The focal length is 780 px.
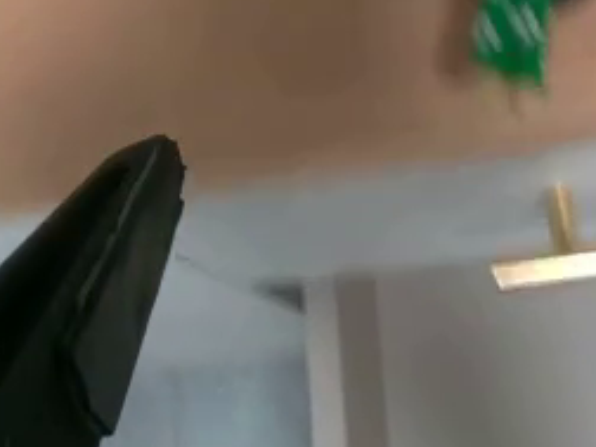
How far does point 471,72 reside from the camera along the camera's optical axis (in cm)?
16.4

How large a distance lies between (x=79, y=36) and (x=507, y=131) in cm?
10.8

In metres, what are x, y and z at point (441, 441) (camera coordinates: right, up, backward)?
(0.104, -0.157, -0.555)

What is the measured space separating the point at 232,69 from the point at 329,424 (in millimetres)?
307

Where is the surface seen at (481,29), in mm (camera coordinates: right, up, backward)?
(40, 42, -161)

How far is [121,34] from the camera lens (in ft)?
0.634

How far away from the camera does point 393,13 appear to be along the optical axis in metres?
0.173

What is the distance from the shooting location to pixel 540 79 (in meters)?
0.158

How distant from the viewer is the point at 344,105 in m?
0.171

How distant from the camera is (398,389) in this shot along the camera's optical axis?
0.559 m

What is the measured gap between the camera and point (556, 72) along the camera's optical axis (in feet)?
0.519

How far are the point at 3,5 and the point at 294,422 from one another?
79.6 cm

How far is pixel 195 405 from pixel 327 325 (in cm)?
57.7

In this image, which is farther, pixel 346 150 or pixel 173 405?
pixel 173 405

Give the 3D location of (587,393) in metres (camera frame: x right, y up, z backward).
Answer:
(0.208, -0.123, -0.536)

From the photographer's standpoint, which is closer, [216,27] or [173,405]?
[216,27]

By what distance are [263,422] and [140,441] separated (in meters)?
0.160

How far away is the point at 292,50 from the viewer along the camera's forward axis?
0.179m

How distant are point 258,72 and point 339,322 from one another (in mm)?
292

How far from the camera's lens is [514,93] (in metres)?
0.160
